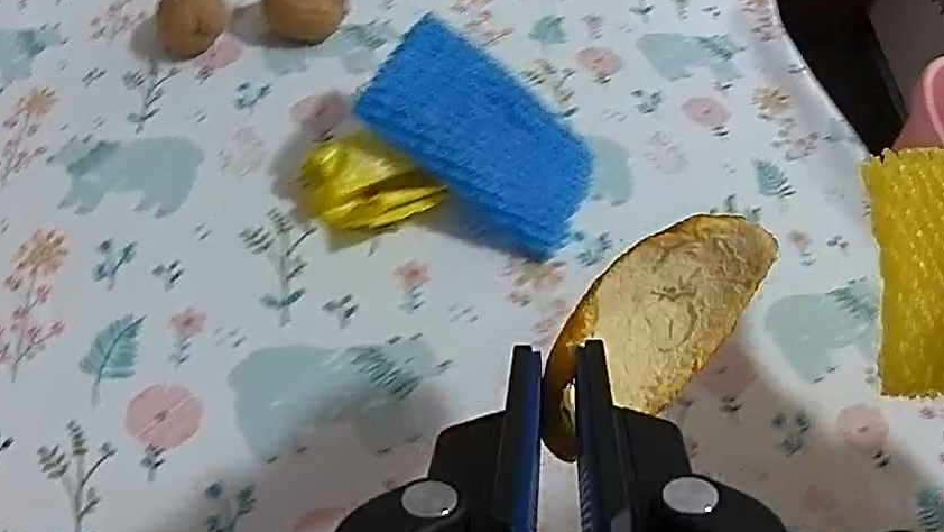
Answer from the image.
<question>If the camera fired its flash, would the yellow wrapper @ (364, 190) catch more of that light than the orange peel @ (679, 319)?</question>
<answer>no</answer>
<question>To tow the yellow wrapper @ (364, 190) over to the orange peel @ (679, 319), which way should the robot drag it, left or right?</question>
<answer>right</answer>
<question>Suppose the frame gets spun around a half turn. Would the orange peel @ (679, 319) then be to the right or left of the yellow wrapper @ (364, 190)?</question>
<answer>left</answer>
<question>Starting a slow downward pan at the top of the picture, which would a viewer see before the other: the orange peel @ (679, 319) or the yellow wrapper @ (364, 190)?</question>
<answer>the yellow wrapper</answer>
<question>Would the yellow wrapper @ (364, 190) have a bigger row number than the orange peel @ (679, 319) in an image array where row 0 is the top?</question>
<answer>no</answer>
